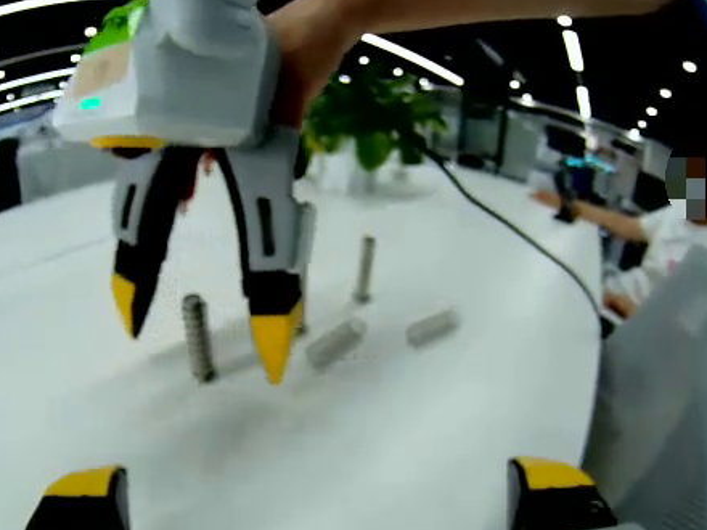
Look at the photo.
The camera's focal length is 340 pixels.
<question>What's the spatial distance between pixel 584,222 and pixel 121,151, in centimetres? Digits only.</question>
<answer>128.1</answer>
<question>Could you estimate how far pixel 84,481 is from the camera, in centimetres? Digits only.</question>
<answer>6.1</answer>
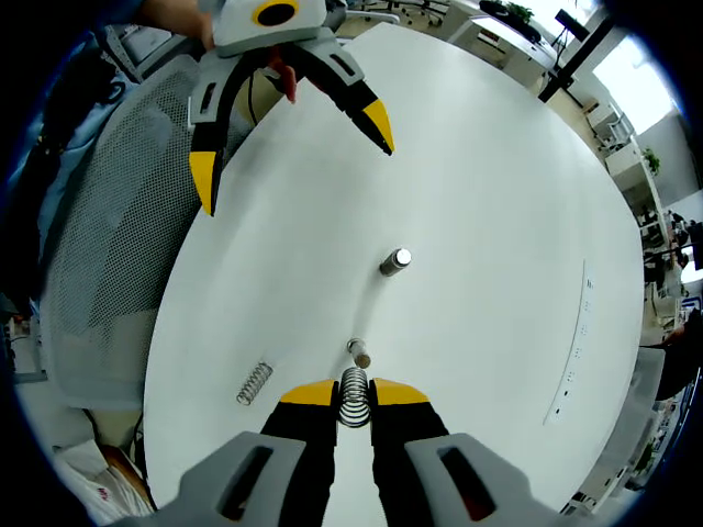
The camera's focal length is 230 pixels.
<question>What's the spatial distance between the loose spring at 255,382 and pixel 310,136, in centimetres? Digits only.</question>
<answer>28.1</answer>
<question>Could you estimate how far the loose spring at 255,382 is from the camera, in centimetres? Digits only.</question>
<answer>19.3</answer>
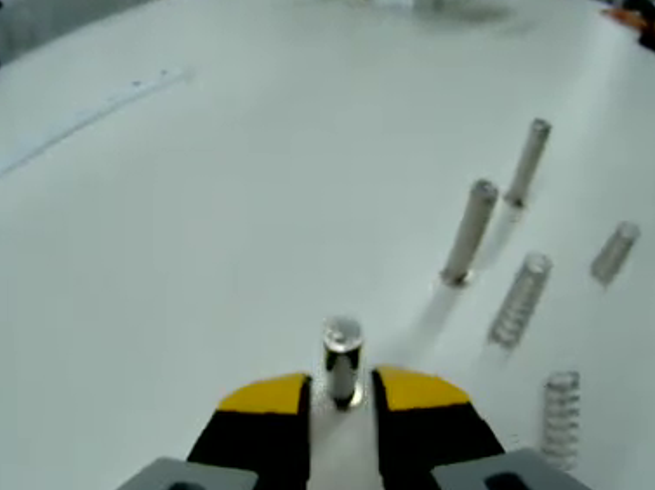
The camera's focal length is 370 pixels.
<question>What's the spatial distance between the held pin at 341,362 and pixel 251,414, in centimetres? Digits only.</question>
<answer>2.9</answer>
<question>Could you estimate how far pixel 438,101 is from the camera, in centimetres? Digits only.</question>
<answer>29.7</answer>
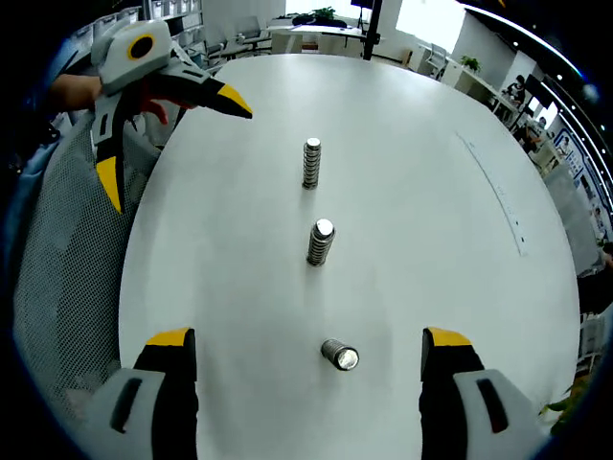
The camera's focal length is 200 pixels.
<question>What's the spatial distance between pixel 339,330 and the spring at 321,244, in centimetres? Digits only.</question>
<answer>7.5</answer>
<question>Could you estimate how far the spring at 321,244 is from the camera, in centimetres? Digits only.</question>
<answer>13.3</answer>
